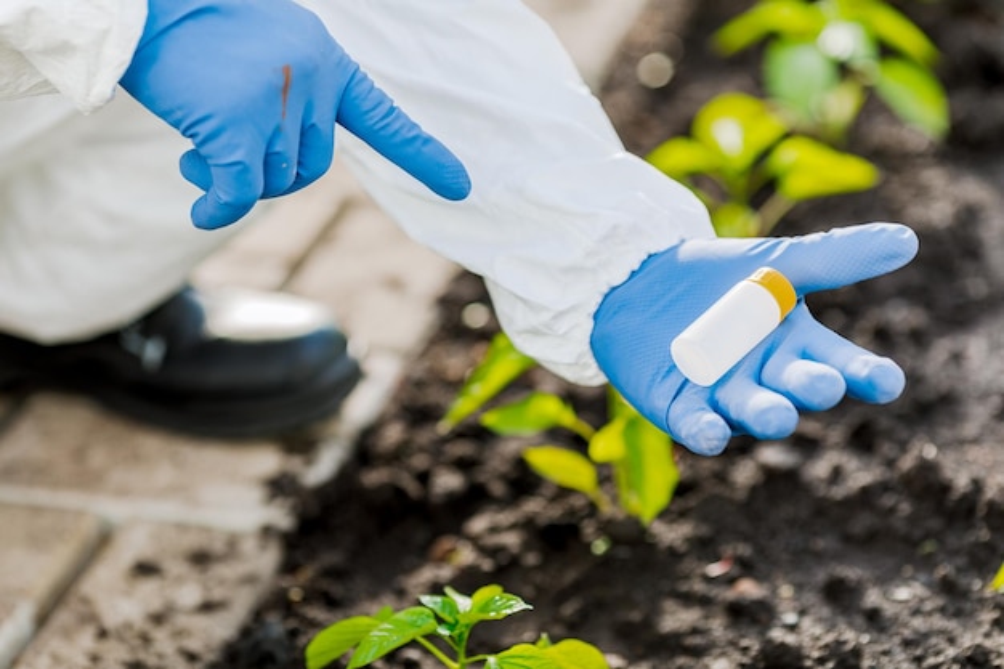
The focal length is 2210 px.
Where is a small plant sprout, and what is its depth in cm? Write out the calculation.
Pixel: (571, 464)
Edge pixels: (469, 381), (671, 493)
Span in the image = √((671 - 469)² + (493 - 381)²) = 231 px
Real span ≈ 13.4 cm
Distance from the camera = focal length × real span / span in the image = 2210 × 13.4 / 231 = 128.2 cm
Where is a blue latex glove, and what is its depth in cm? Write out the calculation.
Pixel: (775, 361)
Edge pixels: (605, 371), (913, 255)
Span in the image = √((913 - 605)² + (371 - 255)²) = 329 px
Real span ≈ 16.5 cm
Distance from the camera = focal length × real span / span in the image = 2210 × 16.5 / 329 = 110.8 cm
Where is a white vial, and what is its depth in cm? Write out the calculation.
Pixel: (733, 326)
Edge pixels: (680, 371), (786, 278)
Span in the image = √((786 - 680)² + (371 - 278)²) = 141 px
Real span ≈ 6.9 cm
Distance from the camera = focal length × real span / span in the image = 2210 × 6.9 / 141 = 108.1 cm
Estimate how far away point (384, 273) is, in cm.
160.6
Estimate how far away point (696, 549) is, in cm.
129.9
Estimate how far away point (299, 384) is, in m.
1.442
